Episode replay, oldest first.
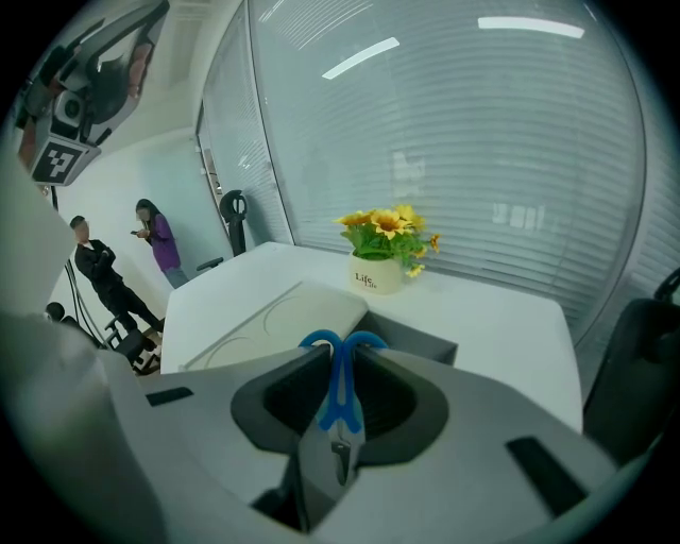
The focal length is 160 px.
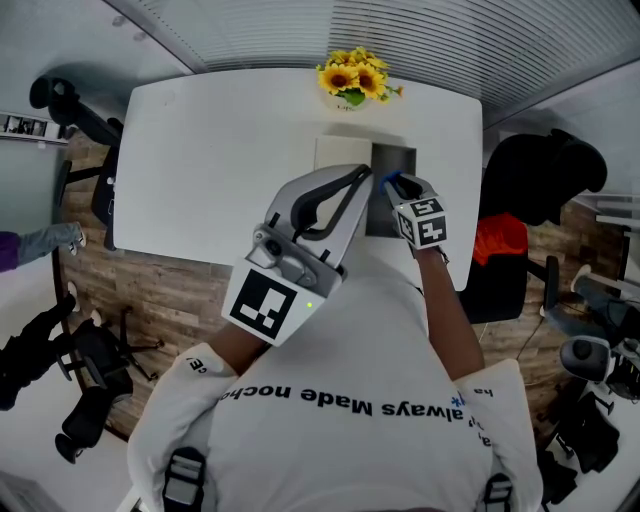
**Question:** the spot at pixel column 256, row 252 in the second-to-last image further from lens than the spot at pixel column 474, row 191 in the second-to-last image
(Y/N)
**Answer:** Y.

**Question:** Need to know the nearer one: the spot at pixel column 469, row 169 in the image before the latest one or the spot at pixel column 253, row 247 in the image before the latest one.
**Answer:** The spot at pixel column 469, row 169 in the image before the latest one.

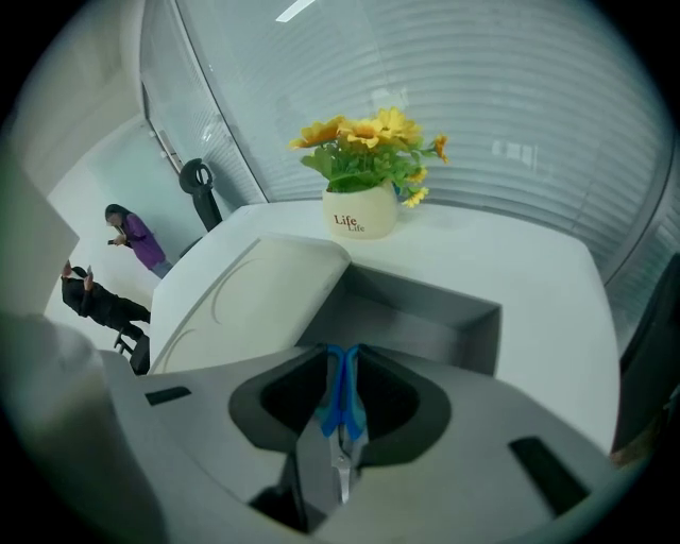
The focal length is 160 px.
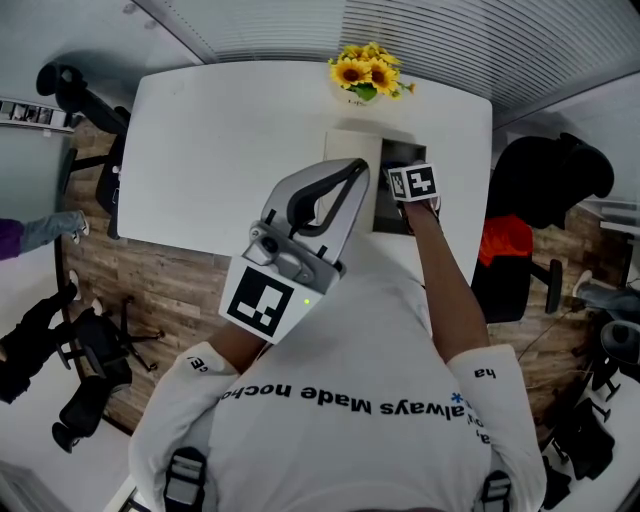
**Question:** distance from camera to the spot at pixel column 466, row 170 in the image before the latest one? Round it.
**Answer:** 21 cm.

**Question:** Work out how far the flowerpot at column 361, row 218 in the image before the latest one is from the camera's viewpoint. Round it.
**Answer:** 22 cm.

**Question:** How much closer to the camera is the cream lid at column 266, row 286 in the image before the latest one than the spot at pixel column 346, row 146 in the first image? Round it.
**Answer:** 23 cm.

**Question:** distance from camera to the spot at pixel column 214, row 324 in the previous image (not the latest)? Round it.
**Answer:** 12 cm.

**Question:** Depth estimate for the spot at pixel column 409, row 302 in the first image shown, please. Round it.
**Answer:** 29 cm.

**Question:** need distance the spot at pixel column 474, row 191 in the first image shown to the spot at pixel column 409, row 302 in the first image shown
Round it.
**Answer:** 25 cm.

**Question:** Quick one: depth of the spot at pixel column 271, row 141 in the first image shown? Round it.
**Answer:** 51 cm.

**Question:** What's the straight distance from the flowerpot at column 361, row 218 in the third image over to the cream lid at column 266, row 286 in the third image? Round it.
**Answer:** 16 cm.

